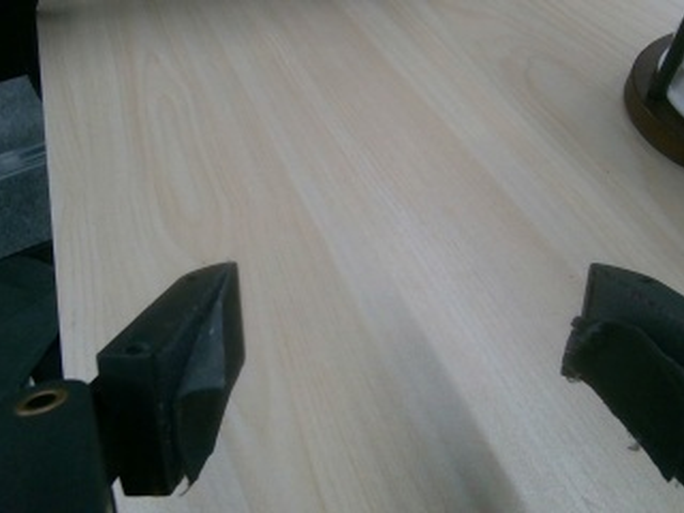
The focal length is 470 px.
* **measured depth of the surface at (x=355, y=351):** 16.7cm
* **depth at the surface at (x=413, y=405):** 15.3cm
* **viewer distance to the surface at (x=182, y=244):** 20.4cm
